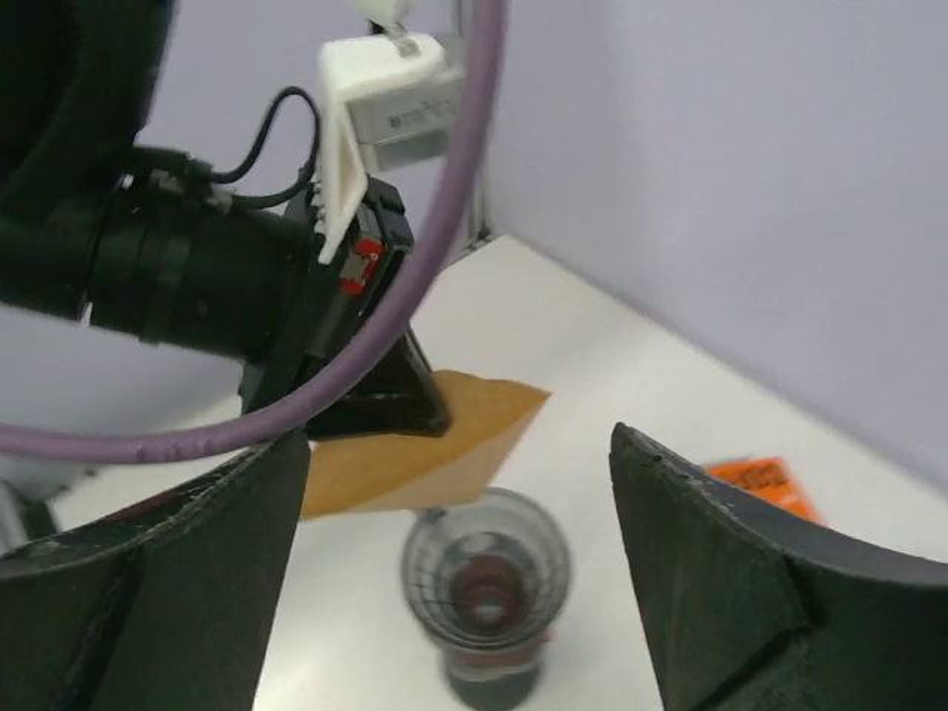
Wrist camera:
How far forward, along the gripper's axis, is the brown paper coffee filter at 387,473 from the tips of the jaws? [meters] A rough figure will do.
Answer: 0.05 meters.
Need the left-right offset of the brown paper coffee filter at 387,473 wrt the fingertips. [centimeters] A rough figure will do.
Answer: Left by 4 centimeters.
